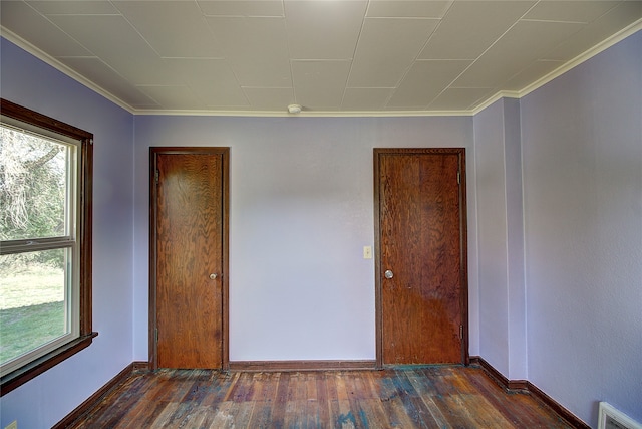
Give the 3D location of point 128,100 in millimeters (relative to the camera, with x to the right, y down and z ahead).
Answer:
(-1649, -973, 2422)

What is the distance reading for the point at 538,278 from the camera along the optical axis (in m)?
2.18

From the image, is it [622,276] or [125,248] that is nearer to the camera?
[622,276]

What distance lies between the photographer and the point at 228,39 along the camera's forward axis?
158 cm

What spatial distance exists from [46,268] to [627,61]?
12.0 feet

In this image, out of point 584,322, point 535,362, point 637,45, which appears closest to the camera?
point 637,45

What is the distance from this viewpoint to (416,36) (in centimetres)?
157

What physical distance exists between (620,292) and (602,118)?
1027mm

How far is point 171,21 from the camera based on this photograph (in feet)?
4.70

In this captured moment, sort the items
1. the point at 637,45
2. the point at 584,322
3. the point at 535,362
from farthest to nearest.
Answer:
the point at 535,362, the point at 584,322, the point at 637,45

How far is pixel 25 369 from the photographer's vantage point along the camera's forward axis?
1.60 meters

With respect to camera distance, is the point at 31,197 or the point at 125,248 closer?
the point at 31,197

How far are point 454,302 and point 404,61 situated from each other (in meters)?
2.13

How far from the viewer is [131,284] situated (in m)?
2.58

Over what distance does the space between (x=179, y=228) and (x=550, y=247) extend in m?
3.03

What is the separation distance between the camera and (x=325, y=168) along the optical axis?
8.79 ft

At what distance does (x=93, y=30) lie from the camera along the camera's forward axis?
4.94 feet

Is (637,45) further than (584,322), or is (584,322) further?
(584,322)

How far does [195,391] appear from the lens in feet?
7.52

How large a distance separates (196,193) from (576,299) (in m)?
3.03

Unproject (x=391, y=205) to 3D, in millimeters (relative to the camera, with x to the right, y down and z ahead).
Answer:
(669, -85, 2668)

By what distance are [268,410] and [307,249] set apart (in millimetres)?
1277

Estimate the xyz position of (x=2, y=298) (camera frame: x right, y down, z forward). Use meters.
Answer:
(-1.75, 0.46, 1.55)
